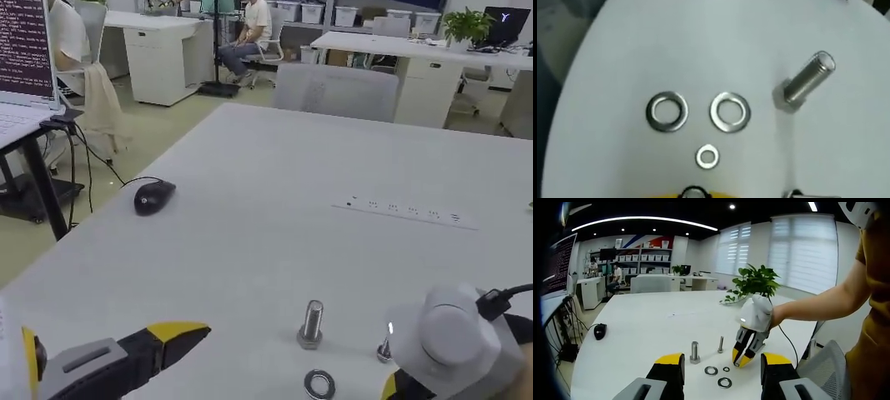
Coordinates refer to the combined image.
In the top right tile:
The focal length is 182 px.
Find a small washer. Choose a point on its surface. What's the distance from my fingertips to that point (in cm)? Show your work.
Where the fingertips would meet: pixel (693, 197), depth ≈ 12.5 cm
Small washer: pixel (707, 156), depth ≈ 13.9 cm
Forward = object depth - fingertip depth = 13.9 - 12.5 = 1.4 cm
Right of the fingertips ≈ 1.1 cm
Down from the fingertips ≈ -2.9 cm
Distance = sqrt(forward^2 + right^2 + down^2) = sqrt(1.4^2 + 1.1^2 + (-2.9)^2) = 3.4 cm
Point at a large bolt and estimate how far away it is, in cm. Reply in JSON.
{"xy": [803, 82], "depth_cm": 11.7}
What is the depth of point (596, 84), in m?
0.162
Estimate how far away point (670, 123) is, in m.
0.148
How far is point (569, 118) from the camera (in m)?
0.150
